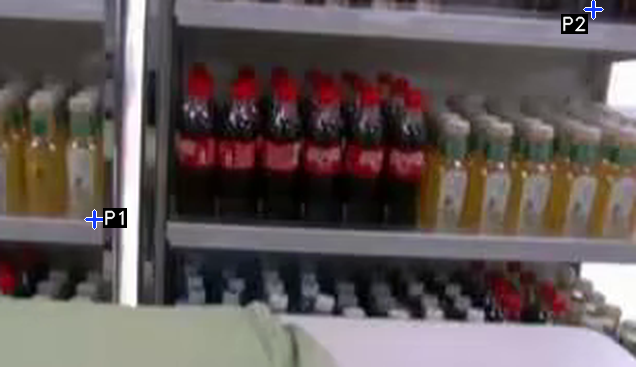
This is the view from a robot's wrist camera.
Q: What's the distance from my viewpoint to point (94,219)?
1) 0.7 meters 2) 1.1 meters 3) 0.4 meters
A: 2
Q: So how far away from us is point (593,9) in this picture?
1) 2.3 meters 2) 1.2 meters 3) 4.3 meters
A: 2
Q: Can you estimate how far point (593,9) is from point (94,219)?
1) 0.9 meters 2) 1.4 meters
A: 1
